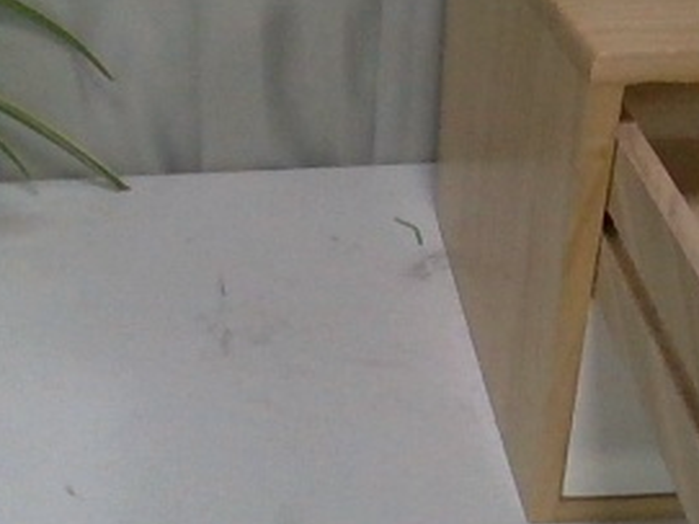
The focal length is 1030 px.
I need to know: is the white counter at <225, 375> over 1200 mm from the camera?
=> Nope
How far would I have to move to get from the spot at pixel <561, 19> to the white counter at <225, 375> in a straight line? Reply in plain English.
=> In the real scene, the spot at pixel <561, 19> and the white counter at <225, 375> are separated by 252 mm, point to point.
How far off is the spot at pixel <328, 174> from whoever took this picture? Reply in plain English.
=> The spot at pixel <328, 174> appears at a camera distance of 698 mm.
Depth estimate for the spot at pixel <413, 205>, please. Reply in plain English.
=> Relative to the camera, the spot at pixel <413, 205> sits at a depth of 663 mm.
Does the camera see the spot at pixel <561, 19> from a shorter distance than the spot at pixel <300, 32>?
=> Yep
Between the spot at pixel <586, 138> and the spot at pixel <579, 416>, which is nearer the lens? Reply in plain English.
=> Depth-wise, of the spot at pixel <579, 416> and the spot at pixel <586, 138>, the nearer is the spot at pixel <586, 138>.
